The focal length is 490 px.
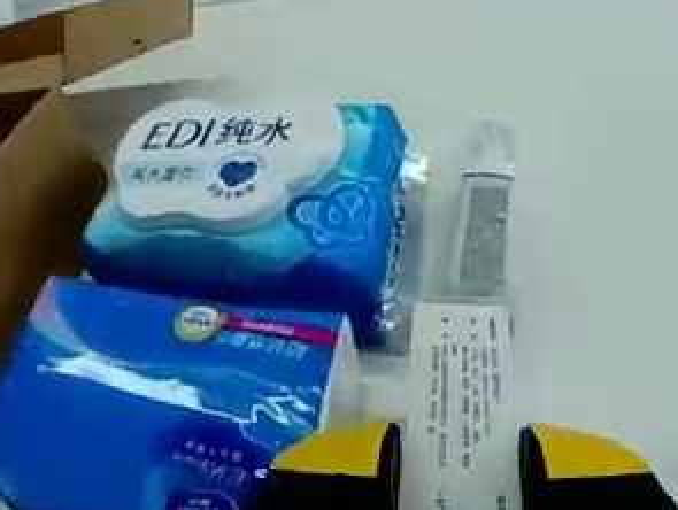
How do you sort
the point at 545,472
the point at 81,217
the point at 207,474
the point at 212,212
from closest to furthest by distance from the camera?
1. the point at 545,472
2. the point at 207,474
3. the point at 212,212
4. the point at 81,217

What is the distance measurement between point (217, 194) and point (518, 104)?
0.712ft

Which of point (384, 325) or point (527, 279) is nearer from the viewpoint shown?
point (384, 325)

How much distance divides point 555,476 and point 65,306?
0.171 meters

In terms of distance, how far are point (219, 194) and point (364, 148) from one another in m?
0.063

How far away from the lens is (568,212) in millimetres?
235

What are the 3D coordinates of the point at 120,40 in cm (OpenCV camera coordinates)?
(-13.9, -12.3, 25.4)

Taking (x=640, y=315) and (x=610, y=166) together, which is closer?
(x=640, y=315)

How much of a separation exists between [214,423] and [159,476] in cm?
2.4

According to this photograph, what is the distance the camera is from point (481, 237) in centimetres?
19.3

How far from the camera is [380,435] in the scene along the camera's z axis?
10.1 cm

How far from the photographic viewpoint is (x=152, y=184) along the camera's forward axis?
19.3 cm

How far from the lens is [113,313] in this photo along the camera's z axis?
16.0cm

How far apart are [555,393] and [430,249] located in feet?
0.302

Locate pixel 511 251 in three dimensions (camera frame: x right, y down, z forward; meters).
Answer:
(0.083, -0.001, 0.226)

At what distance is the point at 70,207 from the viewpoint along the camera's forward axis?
0.778 feet

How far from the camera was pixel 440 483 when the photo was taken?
3.66 inches

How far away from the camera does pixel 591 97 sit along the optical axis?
0.295 meters

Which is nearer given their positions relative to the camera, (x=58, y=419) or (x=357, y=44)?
(x=58, y=419)

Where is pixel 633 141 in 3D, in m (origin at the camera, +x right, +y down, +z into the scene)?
(0.185, -0.071, 0.262)

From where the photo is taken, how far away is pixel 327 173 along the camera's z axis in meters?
0.188

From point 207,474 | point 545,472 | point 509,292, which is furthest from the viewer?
point 509,292
